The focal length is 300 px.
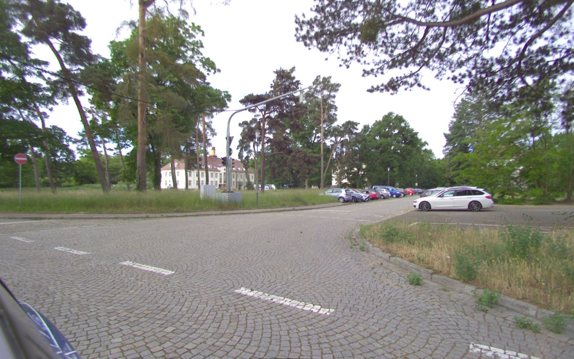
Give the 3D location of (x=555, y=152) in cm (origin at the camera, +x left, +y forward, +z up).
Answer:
(-2089, 2278, 190)

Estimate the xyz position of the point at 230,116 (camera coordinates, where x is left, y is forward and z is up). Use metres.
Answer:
(3.57, 20.45, 4.10)

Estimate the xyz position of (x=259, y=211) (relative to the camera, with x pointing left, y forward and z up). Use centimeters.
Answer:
(154, 2007, -213)

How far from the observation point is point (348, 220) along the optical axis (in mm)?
14763

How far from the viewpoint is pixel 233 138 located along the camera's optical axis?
20582 mm

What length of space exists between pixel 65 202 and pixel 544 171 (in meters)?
31.9

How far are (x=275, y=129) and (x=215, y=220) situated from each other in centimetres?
2104

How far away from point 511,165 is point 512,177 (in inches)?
141

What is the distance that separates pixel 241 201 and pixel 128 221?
7491 mm

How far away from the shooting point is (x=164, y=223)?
13210mm

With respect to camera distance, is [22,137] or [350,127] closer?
[22,137]

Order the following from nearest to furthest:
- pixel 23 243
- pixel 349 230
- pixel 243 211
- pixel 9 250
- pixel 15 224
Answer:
pixel 9 250, pixel 23 243, pixel 349 230, pixel 15 224, pixel 243 211

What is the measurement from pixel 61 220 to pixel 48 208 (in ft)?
9.22

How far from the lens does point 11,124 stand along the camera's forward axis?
61.4 ft

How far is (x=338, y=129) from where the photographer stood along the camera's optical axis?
79021 millimetres

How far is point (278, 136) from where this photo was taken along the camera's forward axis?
3270 cm

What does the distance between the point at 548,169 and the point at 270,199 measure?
67.2 feet

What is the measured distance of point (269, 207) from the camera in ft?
69.9

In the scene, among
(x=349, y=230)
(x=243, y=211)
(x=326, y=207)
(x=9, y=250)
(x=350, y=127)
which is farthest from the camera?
(x=350, y=127)

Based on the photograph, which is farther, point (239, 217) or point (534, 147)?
point (534, 147)

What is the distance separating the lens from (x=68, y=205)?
17028 mm

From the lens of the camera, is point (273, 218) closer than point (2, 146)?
Yes

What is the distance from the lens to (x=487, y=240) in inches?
274
